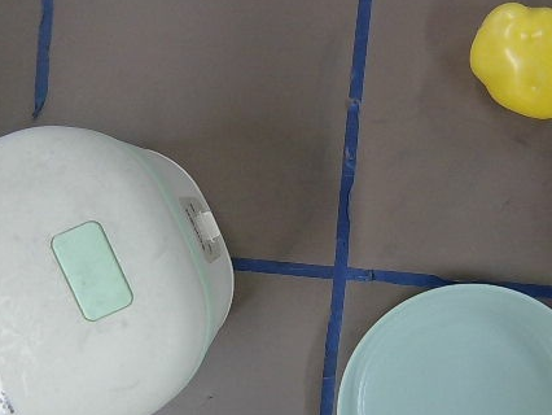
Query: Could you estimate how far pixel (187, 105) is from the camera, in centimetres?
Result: The depth is 47.6 centimetres.
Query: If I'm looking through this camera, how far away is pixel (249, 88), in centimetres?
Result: I'd estimate 47.2 centimetres.
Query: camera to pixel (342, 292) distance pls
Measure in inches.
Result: Around 18.6 inches.
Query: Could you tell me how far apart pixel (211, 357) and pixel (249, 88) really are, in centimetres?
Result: It comes to 21.6 centimetres.
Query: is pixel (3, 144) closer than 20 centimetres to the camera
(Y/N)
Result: N
